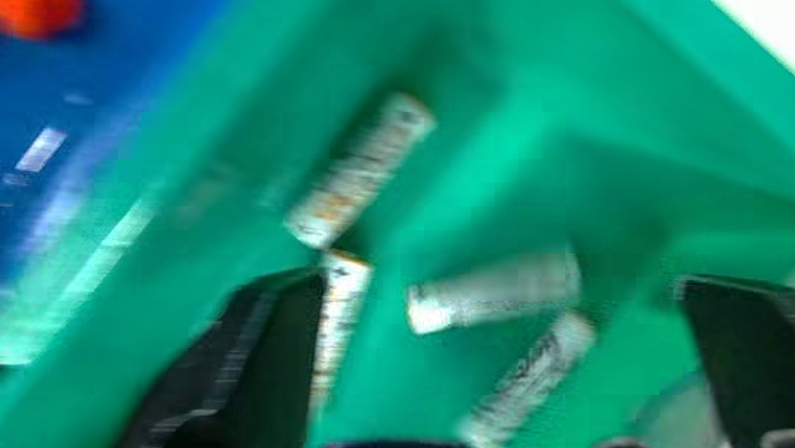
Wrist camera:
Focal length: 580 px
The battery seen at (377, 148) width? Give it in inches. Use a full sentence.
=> A grasp on the battery seen at (377, 148) requires a jaw opening of about 0.6 in.
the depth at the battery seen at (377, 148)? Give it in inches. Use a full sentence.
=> Seen from the camera, the battery seen at (377, 148) lies at a depth of 6.6 in.
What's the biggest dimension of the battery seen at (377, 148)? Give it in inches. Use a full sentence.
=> The overall length of the battery seen at (377, 148) works out to 2.1 in.
